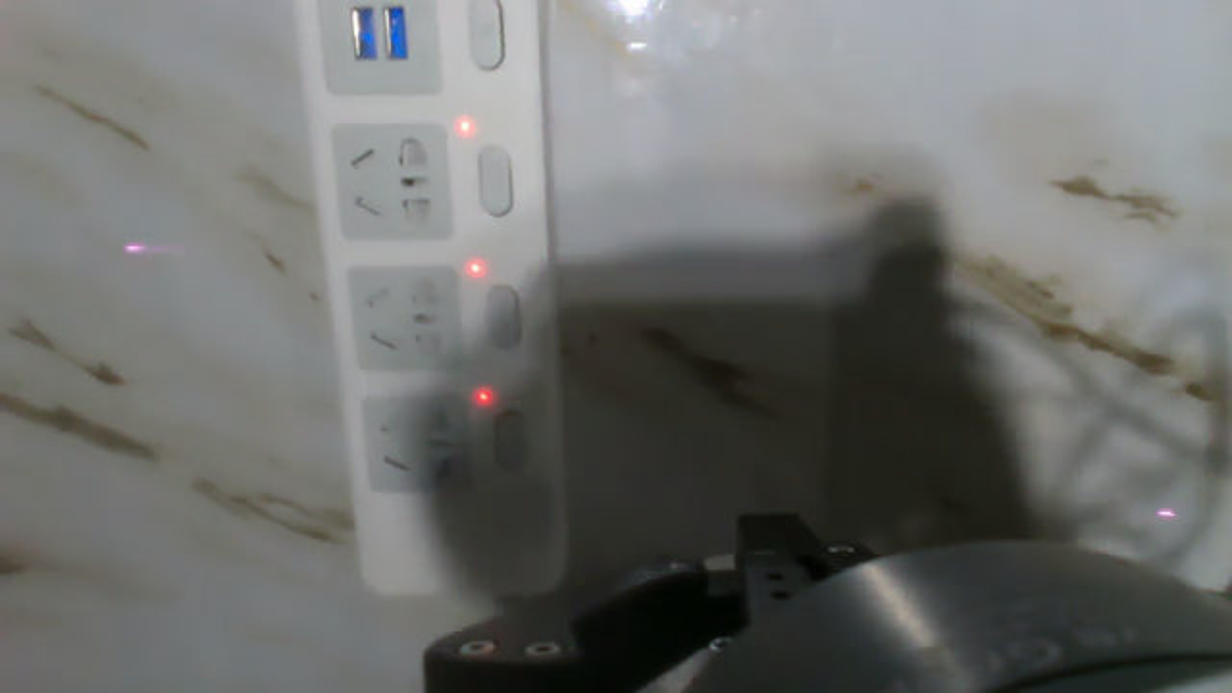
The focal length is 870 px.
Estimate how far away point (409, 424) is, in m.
0.284
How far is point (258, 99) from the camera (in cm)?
28.4
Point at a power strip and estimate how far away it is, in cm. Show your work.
Position in the image: (420, 66)
Opposite edges: (332, 300), (551, 289)
Apparent size = √((551 − 332)² + (300 − 289)²) = 219 px
True size ≈ 6.8 cm
Depth = focal length × true size ÷ apparent size = 870 × 6.8 ÷ 219 = 27.0 cm
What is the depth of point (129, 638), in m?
0.341
